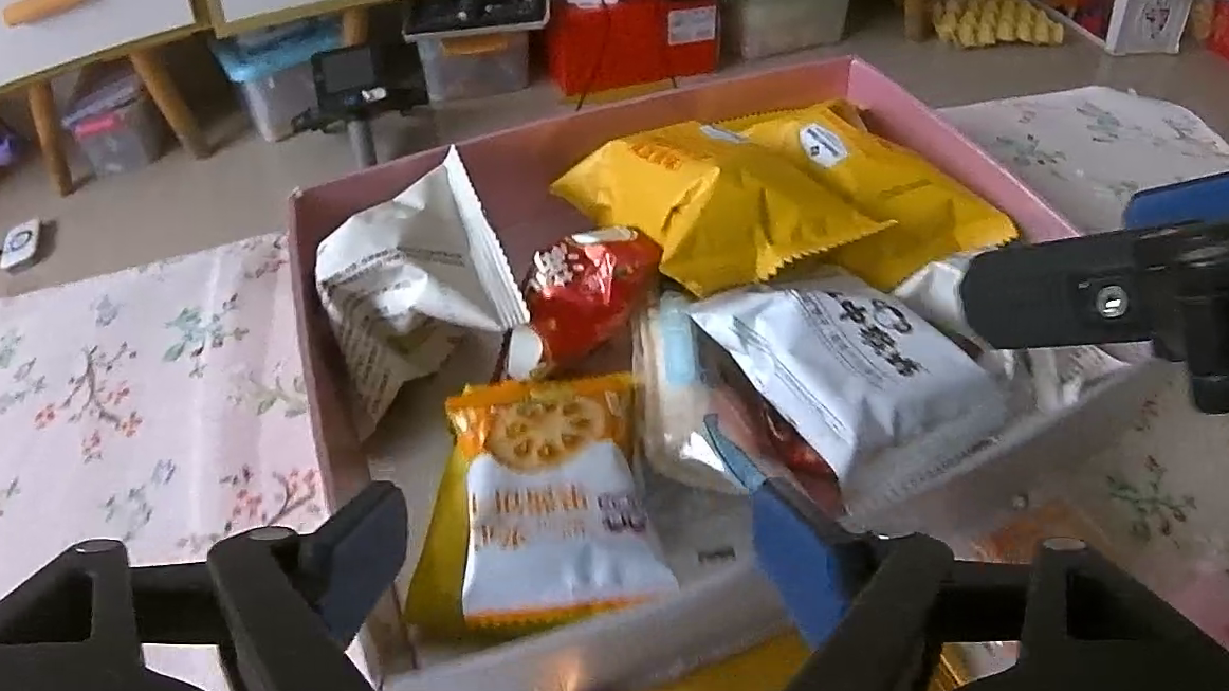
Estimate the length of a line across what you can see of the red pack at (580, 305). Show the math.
Real span ≈ 3.4 cm
Opposite edges: (523, 290), (630, 319)
Apparent span = sqrt((630 - 523)^2 + (319 - 290)^2) = 111 px
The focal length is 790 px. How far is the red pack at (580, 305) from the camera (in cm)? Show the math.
Distance = focal length * real span / apparent span = 790 * 3.4 / 111 = 24.2 cm
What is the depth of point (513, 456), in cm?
19.4
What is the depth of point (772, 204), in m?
0.227
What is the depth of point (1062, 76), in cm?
109.6
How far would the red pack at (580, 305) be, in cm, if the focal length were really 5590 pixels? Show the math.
Distance = focal length * real span / apparent span = 5590 * 3.4 / 111 = 171.2 cm
